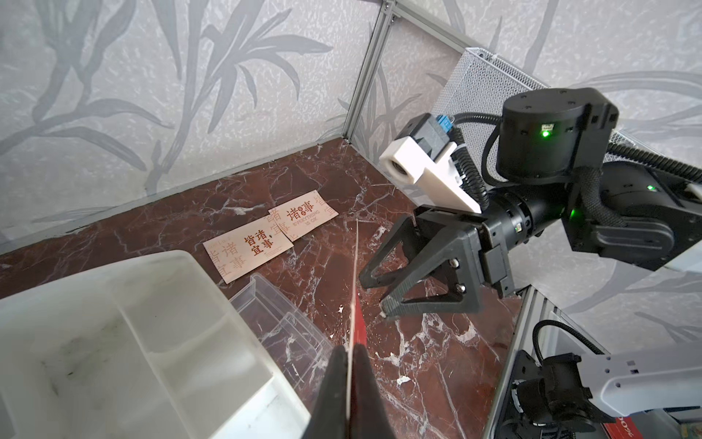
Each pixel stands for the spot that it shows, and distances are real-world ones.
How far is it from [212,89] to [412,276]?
51.0 centimetres

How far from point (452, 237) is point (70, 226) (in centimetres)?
60.9

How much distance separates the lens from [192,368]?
193 millimetres

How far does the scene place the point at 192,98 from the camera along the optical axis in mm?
462

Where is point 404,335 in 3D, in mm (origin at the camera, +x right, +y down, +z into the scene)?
(110, 220, 492)

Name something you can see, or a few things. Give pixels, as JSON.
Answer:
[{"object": "red postcard", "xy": [358, 327]}]

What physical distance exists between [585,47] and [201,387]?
0.76 meters

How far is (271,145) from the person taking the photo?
2.249 feet

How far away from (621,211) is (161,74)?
60.8 cm

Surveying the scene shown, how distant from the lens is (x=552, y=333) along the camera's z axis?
61.1 cm

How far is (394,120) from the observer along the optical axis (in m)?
0.79

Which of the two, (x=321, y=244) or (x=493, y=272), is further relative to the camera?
(x=321, y=244)

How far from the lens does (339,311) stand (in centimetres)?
47.8

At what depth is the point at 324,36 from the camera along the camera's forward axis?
588 millimetres

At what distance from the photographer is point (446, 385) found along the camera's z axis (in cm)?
45.9

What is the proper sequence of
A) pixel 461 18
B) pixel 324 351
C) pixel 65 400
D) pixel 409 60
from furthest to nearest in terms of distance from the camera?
1. pixel 409 60
2. pixel 461 18
3. pixel 324 351
4. pixel 65 400

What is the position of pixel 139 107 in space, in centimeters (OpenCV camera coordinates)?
(-35.0, -17.3, 41.0)

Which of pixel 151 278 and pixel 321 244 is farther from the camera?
pixel 321 244
